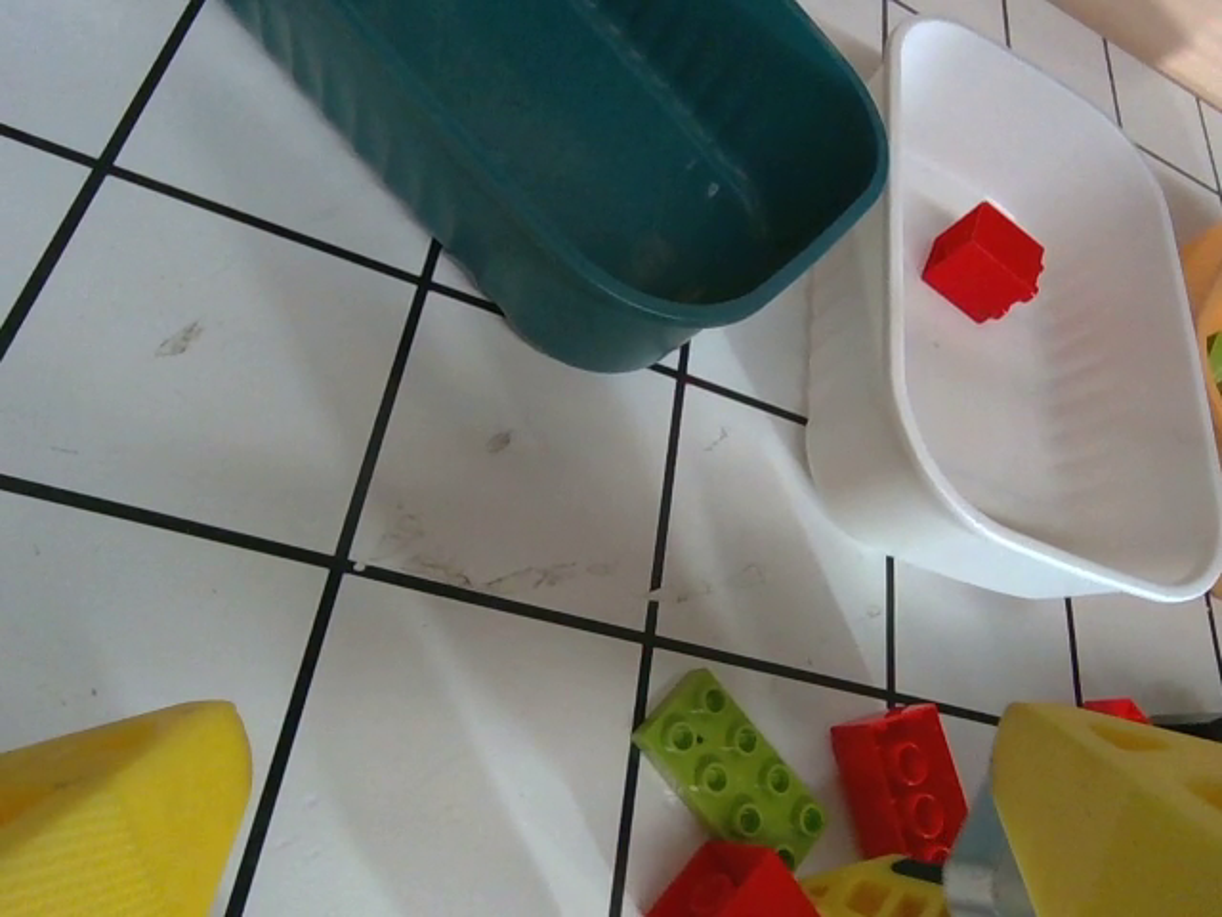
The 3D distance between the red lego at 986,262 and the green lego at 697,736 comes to 0.251m.
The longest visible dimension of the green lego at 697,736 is 0.062m.
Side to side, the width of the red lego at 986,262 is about 0.049m.
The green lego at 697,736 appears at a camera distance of 0.230m.
